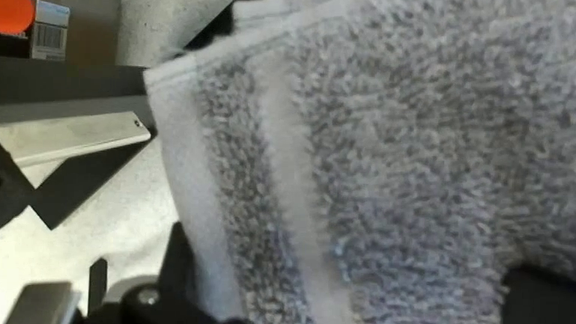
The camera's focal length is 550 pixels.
[INFO] depth of the point at <440, 146>: 12.8 centimeters
[INFO] distance camera to the point at <56, 298>: 10.6 centimeters
[INFO] the point at <191, 256> distance from viewpoint: 13.1 centimeters
[INFO] lens-to-point at <222, 282> distance: 13.1 centimeters
[INFO] the point at <74, 209> rearward offset from the point at <216, 239>: 17.6 centimeters
[INFO] true distance the point at <440, 146> to the point at <74, 209>: 23.8 centimeters
